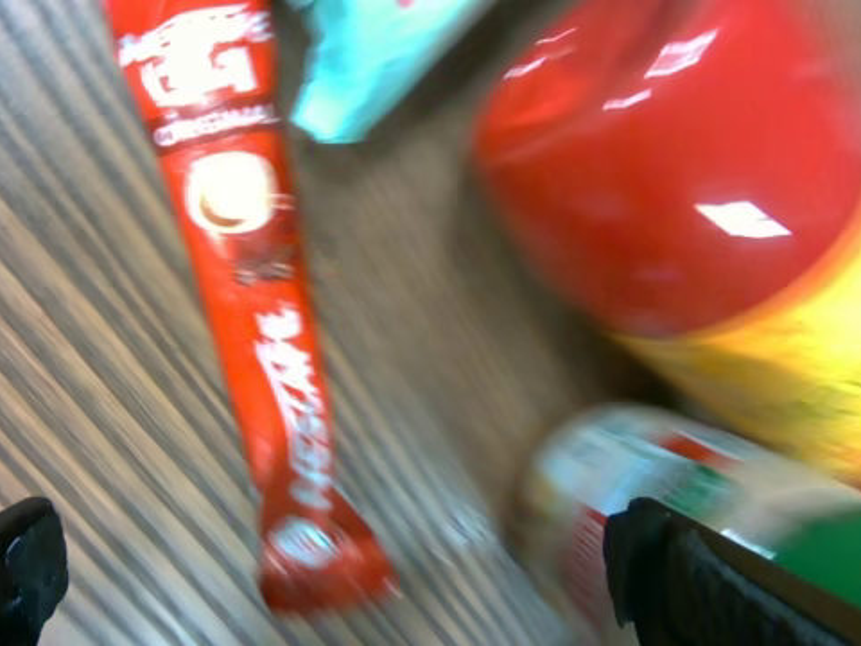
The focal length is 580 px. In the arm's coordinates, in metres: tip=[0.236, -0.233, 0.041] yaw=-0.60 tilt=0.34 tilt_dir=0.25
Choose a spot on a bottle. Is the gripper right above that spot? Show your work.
Bottle: pixel (684, 171)
Spot straight below the gripper: (298, 434)
Gap right in the image ~ 0.059 m
Gap up in the image ~ 0.059 m
Image right, in the arm's axes = (cos(yaw), sin(yaw)) = (cos(-0.60), sin(-0.60)) = (0.825, -0.565)
Image up, in the arm's axes = (-sin(yaw), cos(yaw)) = (0.565, 0.825)
Move = gap right * image right + gap up * image up = 0.059 * (0.825, -0.565) + 0.059 * (0.565, 0.825) = (0.082, 0.015) m
Target = tip + move = (0.236, -0.233) + (0.082, 0.015) = (0.318, -0.218) m
Length of the move = sqrt(0.082**2 + 0.015**2) = 0.083 m
Lined up (within 0.02 m)? 0.083 >= 0.02, so no
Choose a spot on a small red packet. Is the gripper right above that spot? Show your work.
Small red packet: pixel (192, 43)
Spot straight below the gripper: (298, 434)
Gap right in the image ~ -0.020 m
Gap up in the image ~ 0.083 m
Image right, in the arm's axes = (cos(yaw), sin(yaw)) = (cos(-0.60), sin(-0.60)) = (0.825, -0.565)
Image up, in the arm's axes = (-sin(yaw), cos(yaw)) = (0.565, 0.825)
Move = gap right * image right + gap up * image up = -0.020 * (0.825, -0.565) + 0.083 * (0.565, 0.825) = (0.030, 0.080) m
Target = tip + move = (0.236, -0.233) + (0.030, 0.080) = (0.266, -0.153) m
Length of the move = sqrt(0.030**2 + 0.080**2) = 0.085 m
Lined up (within 0.02 m)? 0.085 >= 0.02, so no
